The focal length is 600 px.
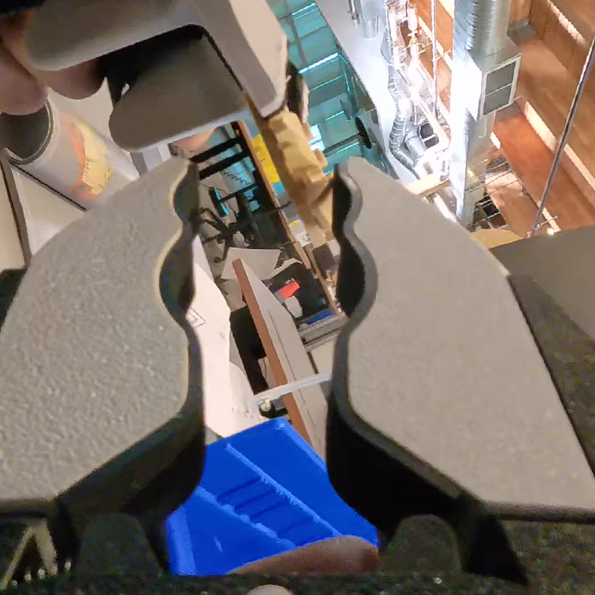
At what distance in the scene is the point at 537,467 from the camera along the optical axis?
72 mm

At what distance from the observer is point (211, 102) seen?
18.0 cm

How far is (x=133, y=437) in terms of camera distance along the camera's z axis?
0.07 meters

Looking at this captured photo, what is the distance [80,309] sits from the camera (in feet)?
0.28

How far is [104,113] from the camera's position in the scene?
0.61 metres

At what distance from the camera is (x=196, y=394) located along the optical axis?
76mm

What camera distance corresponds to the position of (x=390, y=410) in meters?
0.08

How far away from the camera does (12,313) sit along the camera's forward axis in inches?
3.31
